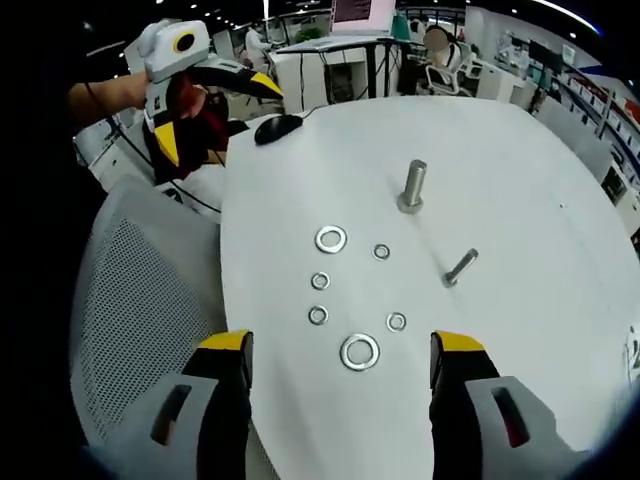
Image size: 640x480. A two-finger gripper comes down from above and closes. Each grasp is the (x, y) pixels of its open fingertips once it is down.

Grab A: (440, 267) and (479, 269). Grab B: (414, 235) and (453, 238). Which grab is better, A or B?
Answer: A

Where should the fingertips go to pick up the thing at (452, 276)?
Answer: [[440, 276], [478, 261]]

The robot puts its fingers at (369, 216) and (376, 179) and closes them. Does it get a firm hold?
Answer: No

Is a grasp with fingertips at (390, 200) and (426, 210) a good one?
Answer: No

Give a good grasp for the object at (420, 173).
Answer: [[391, 176], [437, 193]]

